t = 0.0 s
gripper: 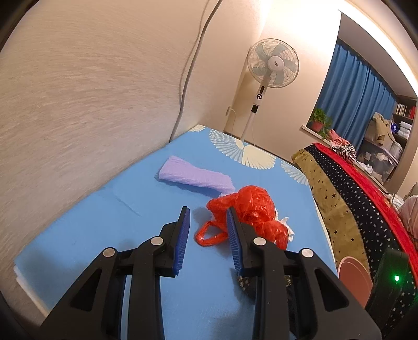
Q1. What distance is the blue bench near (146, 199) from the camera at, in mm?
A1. around 240mm

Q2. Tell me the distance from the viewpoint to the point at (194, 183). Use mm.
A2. around 304mm

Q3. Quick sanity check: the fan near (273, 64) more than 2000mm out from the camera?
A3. no

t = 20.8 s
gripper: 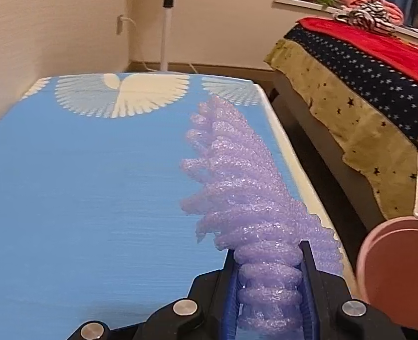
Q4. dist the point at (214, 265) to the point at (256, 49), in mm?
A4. around 1555mm

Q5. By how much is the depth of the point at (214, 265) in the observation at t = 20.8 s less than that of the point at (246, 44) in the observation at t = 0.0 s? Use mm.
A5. 532mm

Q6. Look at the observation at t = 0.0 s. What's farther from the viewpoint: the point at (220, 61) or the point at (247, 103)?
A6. the point at (247, 103)

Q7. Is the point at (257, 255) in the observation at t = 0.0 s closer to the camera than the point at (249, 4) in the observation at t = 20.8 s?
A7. yes

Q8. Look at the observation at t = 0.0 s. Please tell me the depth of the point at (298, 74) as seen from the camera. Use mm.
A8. around 1199mm

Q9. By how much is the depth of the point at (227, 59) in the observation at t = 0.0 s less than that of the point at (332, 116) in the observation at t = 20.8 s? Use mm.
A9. 132mm

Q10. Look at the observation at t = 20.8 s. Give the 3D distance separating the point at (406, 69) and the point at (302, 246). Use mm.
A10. around 560mm

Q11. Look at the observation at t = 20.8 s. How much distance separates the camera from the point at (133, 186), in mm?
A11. around 331mm

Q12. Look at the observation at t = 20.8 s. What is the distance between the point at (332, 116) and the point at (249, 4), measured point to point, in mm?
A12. around 1034mm

